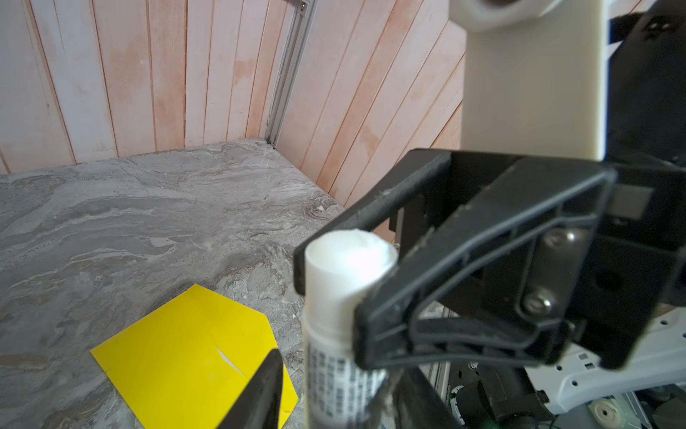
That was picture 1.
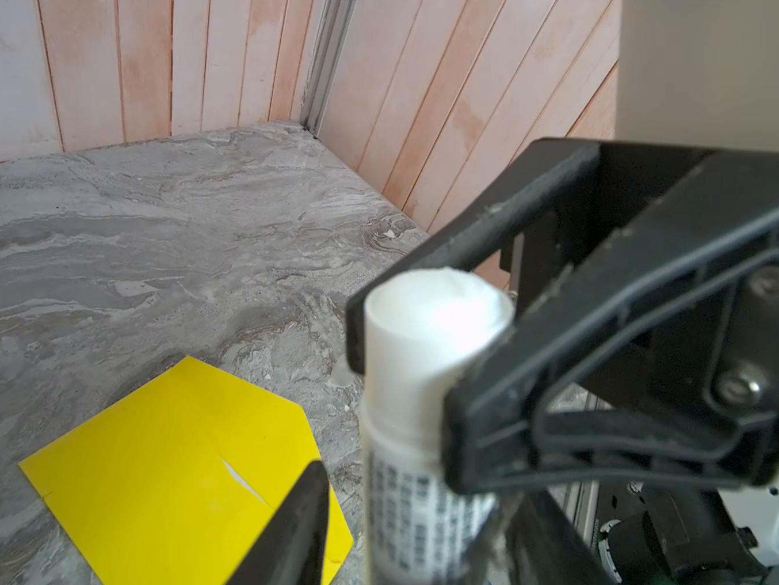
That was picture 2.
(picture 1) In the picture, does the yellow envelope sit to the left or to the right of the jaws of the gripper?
Left.
